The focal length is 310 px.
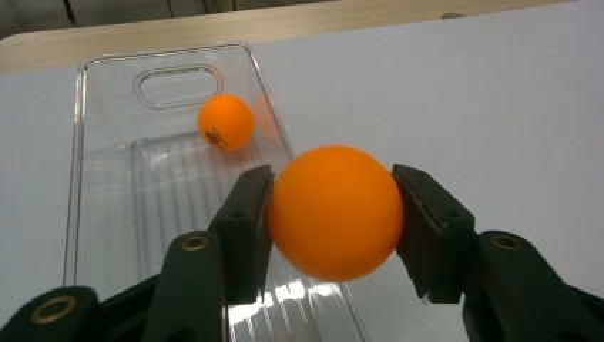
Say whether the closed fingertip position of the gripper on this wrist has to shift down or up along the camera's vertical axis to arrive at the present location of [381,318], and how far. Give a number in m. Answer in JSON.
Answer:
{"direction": "down", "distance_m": 0.081}

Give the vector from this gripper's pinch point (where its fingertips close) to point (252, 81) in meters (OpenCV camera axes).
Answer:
(-0.042, -0.066, 0.091)

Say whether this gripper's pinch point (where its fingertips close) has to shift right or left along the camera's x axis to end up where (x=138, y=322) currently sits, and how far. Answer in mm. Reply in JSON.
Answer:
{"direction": "left", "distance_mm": 42}

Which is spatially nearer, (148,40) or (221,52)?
(221,52)

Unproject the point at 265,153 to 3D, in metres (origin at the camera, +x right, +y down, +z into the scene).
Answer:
(-0.029, -0.014, 0.246)

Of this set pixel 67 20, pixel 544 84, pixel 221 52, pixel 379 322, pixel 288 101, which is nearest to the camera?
pixel 379 322

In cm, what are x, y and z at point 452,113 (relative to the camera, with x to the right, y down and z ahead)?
(14.3, -5.5, 29.3)

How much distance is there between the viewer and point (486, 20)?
0.397 metres

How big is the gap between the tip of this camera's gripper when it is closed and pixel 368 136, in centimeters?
16.5

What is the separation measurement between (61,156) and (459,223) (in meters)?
0.271

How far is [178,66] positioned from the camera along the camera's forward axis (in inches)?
8.08

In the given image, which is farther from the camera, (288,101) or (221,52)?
(288,101)

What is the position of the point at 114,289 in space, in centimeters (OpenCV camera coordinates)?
(-11.0, 7.0, 18.0)

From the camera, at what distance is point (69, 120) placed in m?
0.247

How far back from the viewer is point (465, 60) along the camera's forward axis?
0.343 m

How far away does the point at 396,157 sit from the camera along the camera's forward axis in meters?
0.257

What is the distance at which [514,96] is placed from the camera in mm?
316

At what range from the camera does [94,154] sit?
230mm

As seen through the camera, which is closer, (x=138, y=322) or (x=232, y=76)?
(x=138, y=322)

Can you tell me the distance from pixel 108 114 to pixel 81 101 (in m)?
0.053

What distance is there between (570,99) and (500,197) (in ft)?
0.581

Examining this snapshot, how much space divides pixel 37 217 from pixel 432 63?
1.225 feet

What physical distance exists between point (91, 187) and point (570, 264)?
1.120 ft

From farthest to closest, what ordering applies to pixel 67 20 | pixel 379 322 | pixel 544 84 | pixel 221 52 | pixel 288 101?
pixel 67 20 → pixel 544 84 → pixel 288 101 → pixel 221 52 → pixel 379 322

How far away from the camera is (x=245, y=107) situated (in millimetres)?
222

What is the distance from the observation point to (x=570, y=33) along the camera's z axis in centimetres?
39.9

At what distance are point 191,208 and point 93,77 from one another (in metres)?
0.100
